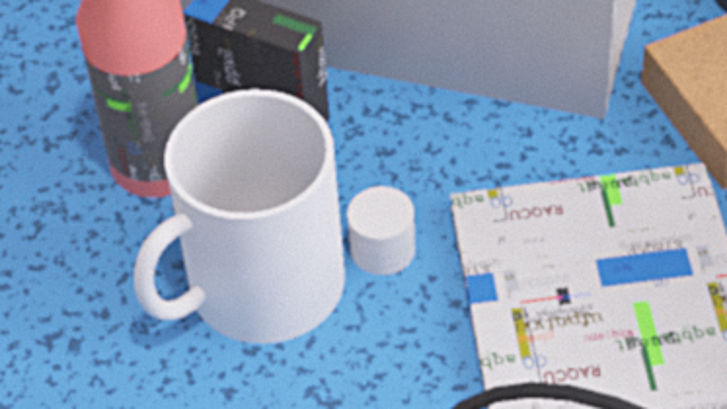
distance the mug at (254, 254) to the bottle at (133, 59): 13.2 centimeters.
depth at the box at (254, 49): 107.7 centimeters.
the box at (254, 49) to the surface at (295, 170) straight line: 8.1 centimeters.
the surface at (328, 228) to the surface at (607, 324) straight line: 16.6 centimeters.
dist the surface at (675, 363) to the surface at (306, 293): 20.7 centimeters.
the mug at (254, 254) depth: 97.6 centimeters.
